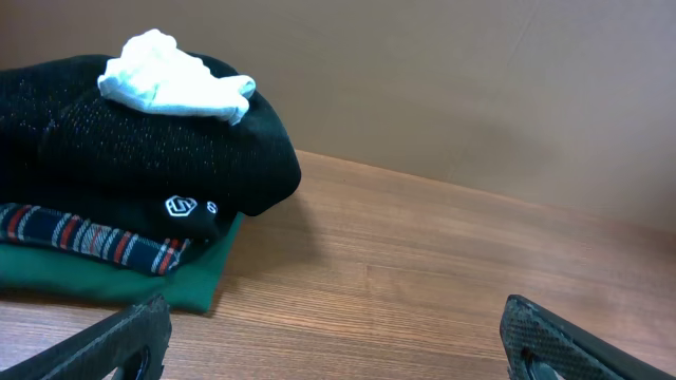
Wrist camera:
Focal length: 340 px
Robot, how far are your fingertips from the striped cloth at pixel 34,225?
A: 27.7cm
B: 43.6cm
=> A
Left/right offset of the black garment at pixel 111,149 with respect to the end effector?
A: right by 15.9cm
B: left by 15.9cm
=> B
After going 30cm forward, am I still short of the black garment at pixel 111,149?
A: No
B: Yes
=> A
